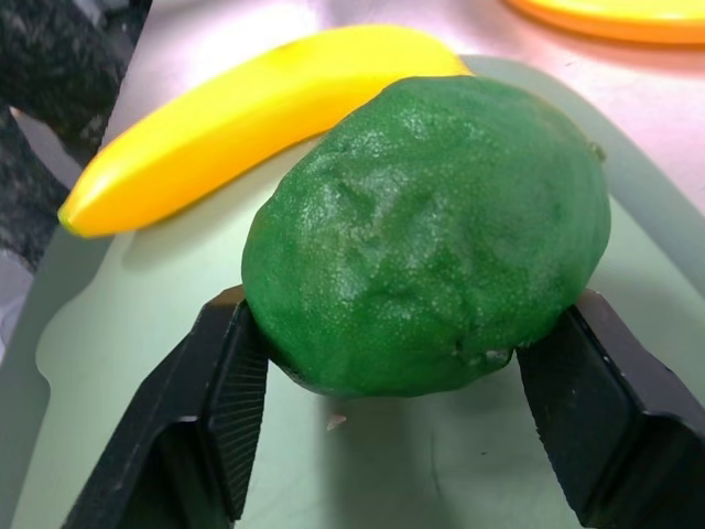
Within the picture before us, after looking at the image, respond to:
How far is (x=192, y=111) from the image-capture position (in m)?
0.157

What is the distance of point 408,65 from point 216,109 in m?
0.072

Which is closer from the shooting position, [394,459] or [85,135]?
[394,459]

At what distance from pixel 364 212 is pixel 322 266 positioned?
1.0cm

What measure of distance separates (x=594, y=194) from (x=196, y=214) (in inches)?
5.44

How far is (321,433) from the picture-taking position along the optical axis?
0.358 feet

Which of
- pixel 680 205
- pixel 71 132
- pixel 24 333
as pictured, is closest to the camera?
pixel 680 205

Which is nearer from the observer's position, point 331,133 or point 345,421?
point 331,133

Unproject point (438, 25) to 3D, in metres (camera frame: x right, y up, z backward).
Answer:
(0.048, 0.123, -0.223)

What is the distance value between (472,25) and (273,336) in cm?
20.8

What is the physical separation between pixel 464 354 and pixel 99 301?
0.451 feet

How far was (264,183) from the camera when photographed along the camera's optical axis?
0.169m

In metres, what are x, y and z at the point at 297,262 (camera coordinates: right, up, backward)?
(-0.008, 0.000, -0.069)

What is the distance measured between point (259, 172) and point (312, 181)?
0.348 ft

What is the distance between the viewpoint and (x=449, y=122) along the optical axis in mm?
68

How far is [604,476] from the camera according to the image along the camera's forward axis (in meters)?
0.063

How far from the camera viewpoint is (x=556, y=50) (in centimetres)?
18.6

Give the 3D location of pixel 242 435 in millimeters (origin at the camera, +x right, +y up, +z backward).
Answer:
(-17, -28, -72)

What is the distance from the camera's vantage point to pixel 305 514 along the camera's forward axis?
0.099 meters

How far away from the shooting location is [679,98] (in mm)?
153

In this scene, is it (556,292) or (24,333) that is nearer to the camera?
(556,292)

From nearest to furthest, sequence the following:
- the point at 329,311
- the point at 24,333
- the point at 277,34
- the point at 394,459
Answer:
the point at 329,311 → the point at 394,459 → the point at 24,333 → the point at 277,34

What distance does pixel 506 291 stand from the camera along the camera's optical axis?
0.063 m
